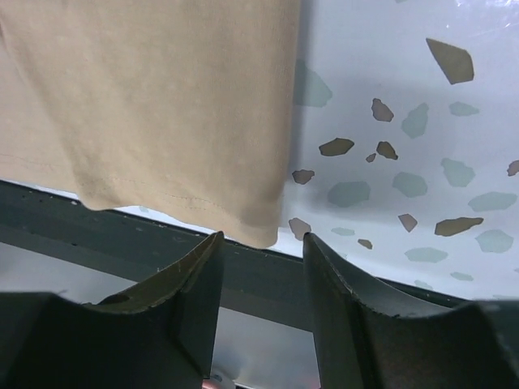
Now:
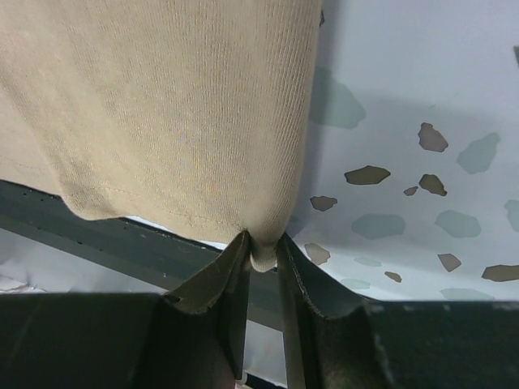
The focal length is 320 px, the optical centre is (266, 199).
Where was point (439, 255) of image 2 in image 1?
[400, 216]
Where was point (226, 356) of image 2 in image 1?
on the gripper
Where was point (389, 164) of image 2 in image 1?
[353, 135]
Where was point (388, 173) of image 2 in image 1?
[353, 143]
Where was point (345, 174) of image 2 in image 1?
[320, 147]
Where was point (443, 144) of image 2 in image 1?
[390, 115]
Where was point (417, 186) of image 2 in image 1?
[375, 153]
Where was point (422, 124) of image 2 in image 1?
[373, 99]
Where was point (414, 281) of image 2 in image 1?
[383, 246]
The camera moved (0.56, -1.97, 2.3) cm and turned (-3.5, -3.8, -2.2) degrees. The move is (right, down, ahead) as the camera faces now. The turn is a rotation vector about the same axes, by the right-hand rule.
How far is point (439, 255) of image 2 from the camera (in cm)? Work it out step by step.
In image 1: (400, 216)
Lens distortion: small
Corrected for the turn = (400, 216) rotated by (3.5, 3.8, 2.2) degrees = (425, 202)
Shift in y = 202 − 255 = -53 px
Pixels from centre = 202 − 199 = 3 px
Depth = (focal length × move down − pixels from centre × move ahead) / shift = (320 × (-1.97) − 3 × 2.3) / (-53) = (-630.4 − 6.9) / (-53) = -637.3 / (-53) = 12.0 cm
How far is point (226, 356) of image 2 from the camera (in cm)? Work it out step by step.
In image 1: it moves with the camera, so can't triangulate
Estimated depth ≈ 6.3 cm
